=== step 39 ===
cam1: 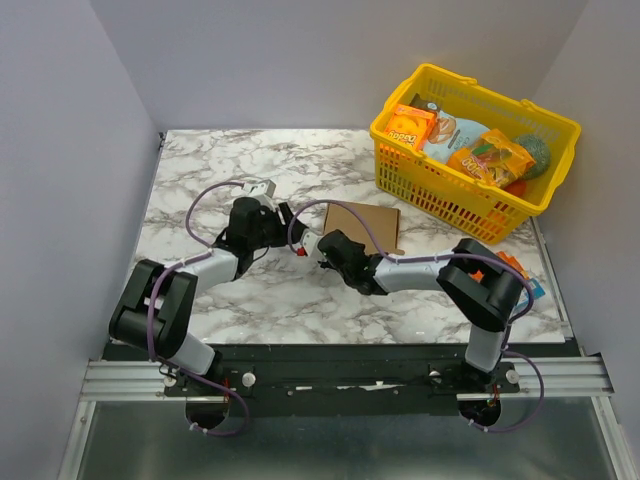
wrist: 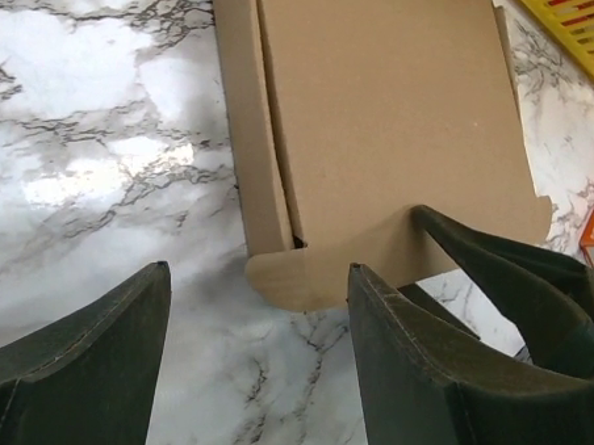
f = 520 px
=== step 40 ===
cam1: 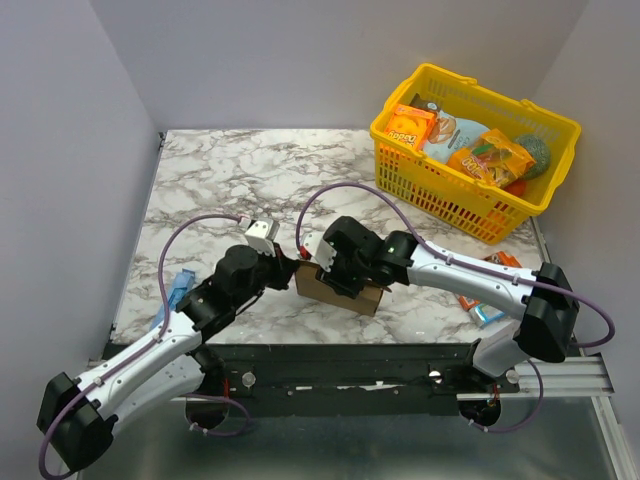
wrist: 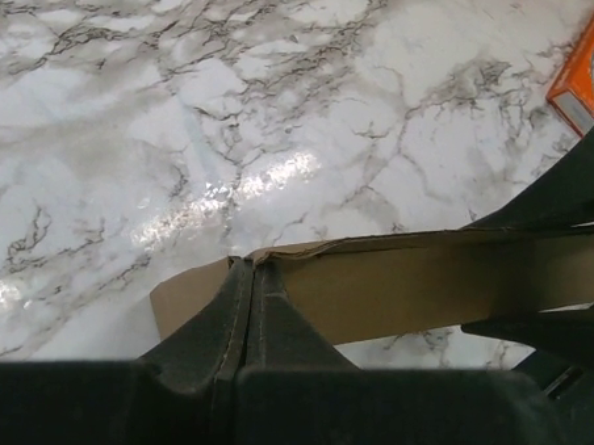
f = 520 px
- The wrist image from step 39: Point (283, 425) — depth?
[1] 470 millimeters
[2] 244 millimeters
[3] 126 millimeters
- [2]
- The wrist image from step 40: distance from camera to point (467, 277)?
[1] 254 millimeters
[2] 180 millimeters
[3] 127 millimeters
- [2]
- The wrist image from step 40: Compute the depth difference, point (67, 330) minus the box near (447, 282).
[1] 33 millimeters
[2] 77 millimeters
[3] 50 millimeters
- [2]
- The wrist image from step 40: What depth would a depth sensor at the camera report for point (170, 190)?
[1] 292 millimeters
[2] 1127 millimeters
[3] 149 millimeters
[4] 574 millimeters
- [1]
